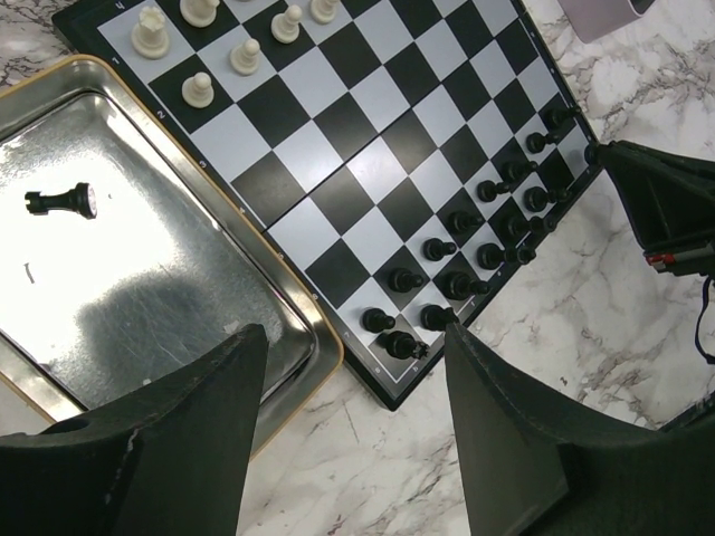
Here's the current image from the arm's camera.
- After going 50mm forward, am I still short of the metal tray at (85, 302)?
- Yep.
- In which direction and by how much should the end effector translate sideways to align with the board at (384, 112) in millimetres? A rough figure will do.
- Right: 13mm.
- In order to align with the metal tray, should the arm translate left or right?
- Left.
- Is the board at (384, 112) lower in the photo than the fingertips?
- Nope.
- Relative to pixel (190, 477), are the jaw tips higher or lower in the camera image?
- Higher.
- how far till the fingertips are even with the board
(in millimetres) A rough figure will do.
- 196mm.
